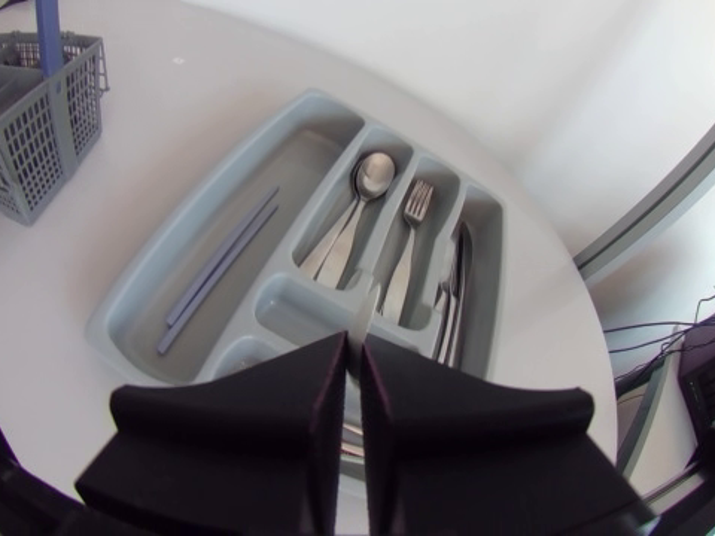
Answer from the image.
The distance from the camera to the point at <587, 228> exceeds that to the point at <489, 448> by 0.673 meters.
The point at <118, 221> appears at a camera distance of 0.244 meters.
The camera is separated from the point at <292, 326> by 0.249 meters.
Between the point at <459, 240> and the point at <215, 143>, the one that comes first in depth is the point at <215, 143>.
The point at <562, 353> appears at a camera distance of 0.380 meters.
The distance separating the point at <489, 448> and the point at <587, 228> is roughly 0.887 meters.
